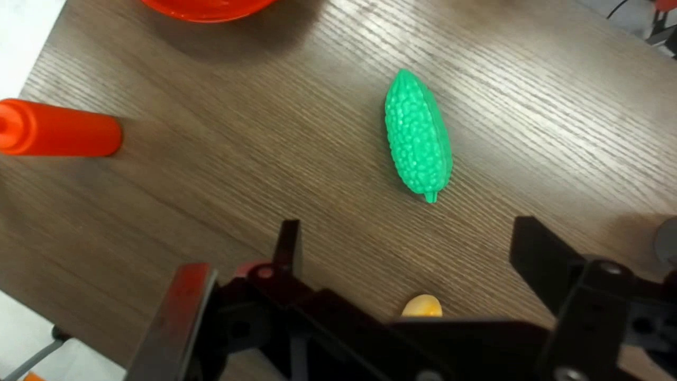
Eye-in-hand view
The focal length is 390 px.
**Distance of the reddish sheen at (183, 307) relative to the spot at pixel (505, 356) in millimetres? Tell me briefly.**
Roughly 78 mm in a straight line.

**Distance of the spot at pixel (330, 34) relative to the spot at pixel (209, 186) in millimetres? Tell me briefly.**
Roughly 161 mm in a straight line.

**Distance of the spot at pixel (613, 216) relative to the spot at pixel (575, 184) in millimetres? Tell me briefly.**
Roughly 40 mm in a straight line.

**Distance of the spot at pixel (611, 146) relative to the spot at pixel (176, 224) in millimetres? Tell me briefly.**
Roughly 361 mm in a straight line.

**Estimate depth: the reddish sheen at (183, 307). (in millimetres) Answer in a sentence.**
I'd say 99 mm.

